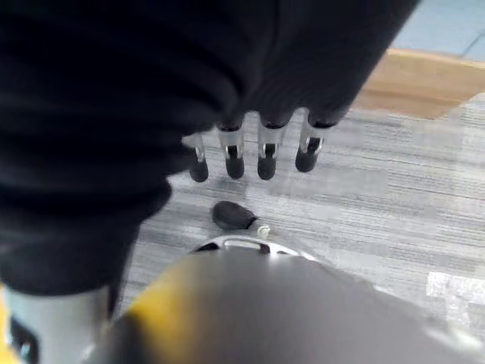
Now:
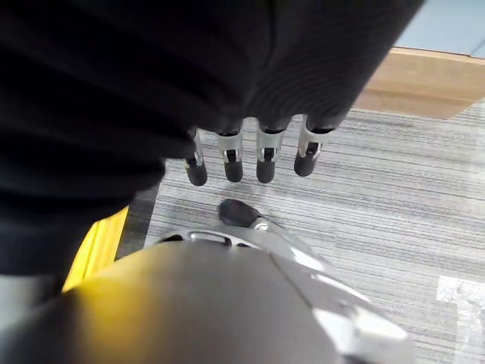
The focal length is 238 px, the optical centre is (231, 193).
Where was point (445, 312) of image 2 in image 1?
[434, 307]
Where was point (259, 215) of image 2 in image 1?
[254, 217]
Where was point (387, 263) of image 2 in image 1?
[379, 261]
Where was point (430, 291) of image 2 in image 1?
[419, 287]
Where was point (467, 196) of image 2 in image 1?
[454, 194]
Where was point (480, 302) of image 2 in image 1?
[467, 296]
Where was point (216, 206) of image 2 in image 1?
[209, 209]
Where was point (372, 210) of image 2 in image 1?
[365, 209]
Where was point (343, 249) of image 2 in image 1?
[337, 248]
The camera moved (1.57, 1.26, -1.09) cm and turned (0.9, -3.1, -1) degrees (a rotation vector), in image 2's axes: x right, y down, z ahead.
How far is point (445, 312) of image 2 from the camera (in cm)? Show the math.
In image 1: (434, 307)
Lens distortion: small
Corrected for the turn = (434, 307) rotated by (-0.9, 3.1, 1) degrees = (457, 321)
Shift in x = 457 - 445 = 12 px
Pixels from centre = 457 - 231 = 226 px
Depth = (focal length * move right - pixels from centre * move ahead) / shift = (238 * 1.57 - 226 * (-1.09)) / 12 = (373.66 - (-246.34)) / 12 = 620 / 12 = 51.7 cm
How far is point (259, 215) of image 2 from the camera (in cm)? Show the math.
In image 1: (254, 217)
Lens distortion: small
Corrected for the turn = (254, 217) rotated by (-0.9, 3.1, 1) degrees = (267, 221)
Shift in x = 267 - 259 = 8 px, too small to triangulate
Depth by eye: about 56.9 cm
